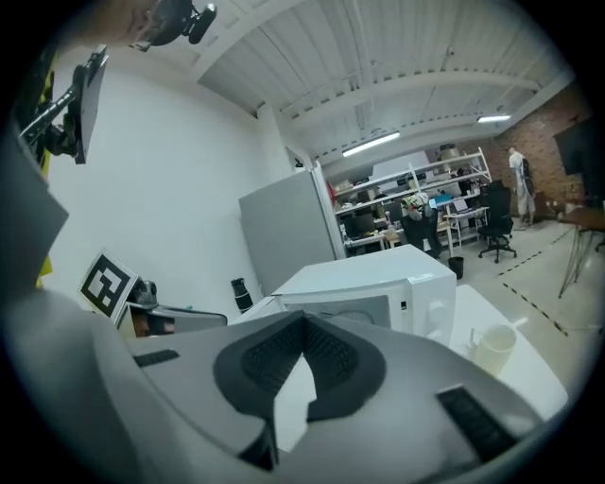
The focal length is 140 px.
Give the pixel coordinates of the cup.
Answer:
(492, 348)

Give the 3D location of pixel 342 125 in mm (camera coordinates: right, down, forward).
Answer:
(753, -2215, 2226)

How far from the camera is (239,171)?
106.0cm

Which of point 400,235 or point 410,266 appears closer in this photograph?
point 410,266

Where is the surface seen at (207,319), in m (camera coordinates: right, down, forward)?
(-0.129, 0.106, 0.157)

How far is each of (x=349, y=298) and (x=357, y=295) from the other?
0.071ft

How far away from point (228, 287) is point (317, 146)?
326.6 centimetres

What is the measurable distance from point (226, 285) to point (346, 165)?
3.869m

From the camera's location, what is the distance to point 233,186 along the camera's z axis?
97.0 cm

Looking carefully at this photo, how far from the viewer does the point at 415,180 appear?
241.2 cm

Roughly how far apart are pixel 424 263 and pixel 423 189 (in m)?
3.353

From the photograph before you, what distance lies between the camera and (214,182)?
0.825 m

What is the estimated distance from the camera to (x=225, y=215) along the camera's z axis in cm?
86.7

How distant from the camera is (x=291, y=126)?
1809 mm

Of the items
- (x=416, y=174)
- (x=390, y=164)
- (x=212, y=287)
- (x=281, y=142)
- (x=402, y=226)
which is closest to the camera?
(x=212, y=287)

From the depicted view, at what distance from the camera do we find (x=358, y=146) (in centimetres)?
235.1

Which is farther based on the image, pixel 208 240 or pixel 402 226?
pixel 402 226

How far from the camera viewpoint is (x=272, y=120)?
1377 mm
